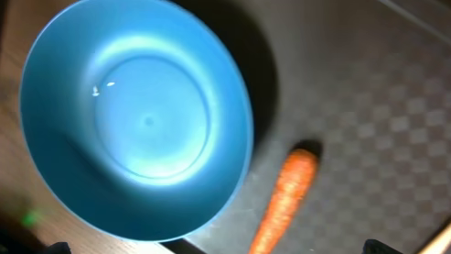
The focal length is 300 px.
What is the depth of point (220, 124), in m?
0.263
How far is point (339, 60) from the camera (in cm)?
23.3
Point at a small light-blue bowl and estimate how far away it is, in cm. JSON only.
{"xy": [137, 121], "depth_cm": 28.3}
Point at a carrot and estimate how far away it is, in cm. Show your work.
Location: (300, 164)
Endpoints: (268, 207), (292, 219)
Size in pixels = sqrt((292 - 268)^2 + (219 - 207)^2) = 27 px
Real size ≈ 2.3 cm
Distance = focal length * real size / size in pixels = 300 * 2.3 / 27 = 25.6 cm
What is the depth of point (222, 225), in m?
0.298
